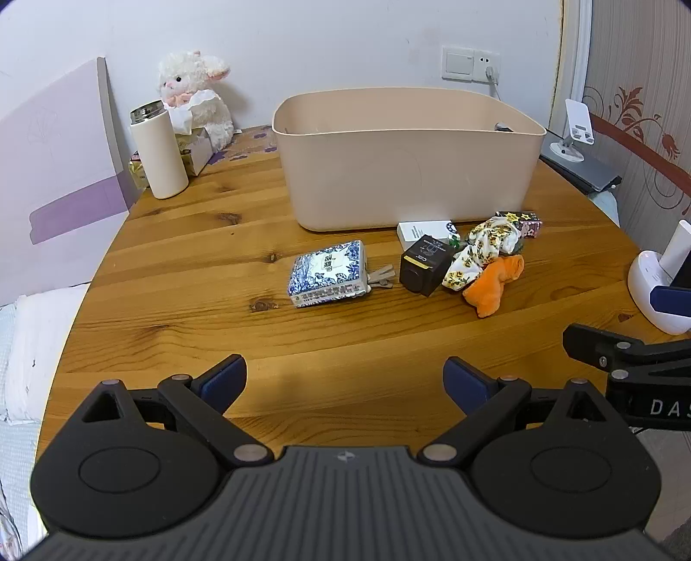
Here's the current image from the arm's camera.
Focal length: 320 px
Q: Along the viewing direction, how far away is the floral cloth at (x=484, y=248)?
A: roughly 25.0 cm
Q: How much farther into the scene does the white flask at (x=158, y=151) lie than the blue-and-white patterned pack at (x=329, y=273)?
A: roughly 13.7 cm
Q: Pick the farther one: the beige plastic bin at (x=406, y=168) or the plush lamb at (x=197, y=89).
A: the plush lamb
Q: distance from camera to the wooden table at (x=194, y=242)?
A: roughly 35.6 cm
Q: What's the depth of the black box at (x=426, y=264) in this frame?
A: roughly 25.9 cm
Q: What's the 3D distance the blue-and-white patterned pack at (x=329, y=273) to the wooden table at (x=194, y=242)?
A: roughly 20.0 cm
